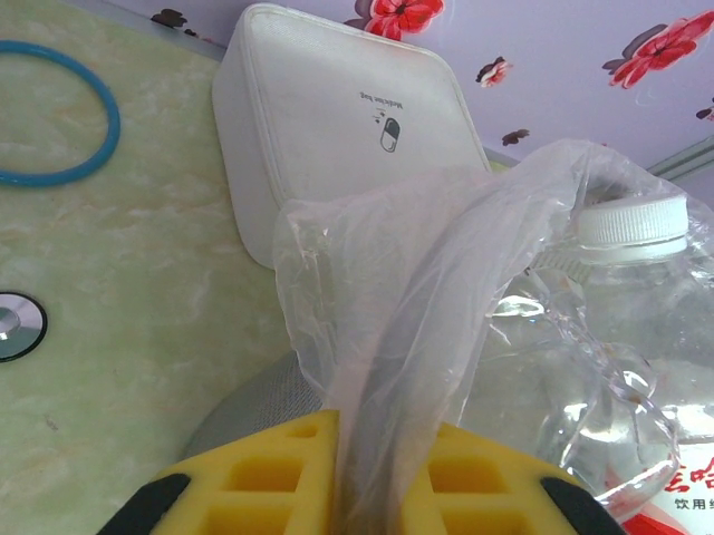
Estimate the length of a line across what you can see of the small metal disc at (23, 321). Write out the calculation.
True size ≈ 3.9 cm
Opposite edges: (23, 294), (23, 356)
Apparent size = 356 - 294 = 62 px
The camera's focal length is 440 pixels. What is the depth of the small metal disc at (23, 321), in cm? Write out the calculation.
Depth = focal length × true size / apparent size = 440 × 3.9 / 62 = 27.7 cm
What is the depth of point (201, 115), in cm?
40.7
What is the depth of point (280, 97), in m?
0.347
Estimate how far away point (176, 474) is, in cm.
6.6
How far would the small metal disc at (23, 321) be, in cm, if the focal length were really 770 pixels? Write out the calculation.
Depth = focal length × true size / apparent size = 770 × 3.9 / 62 = 48.4 cm
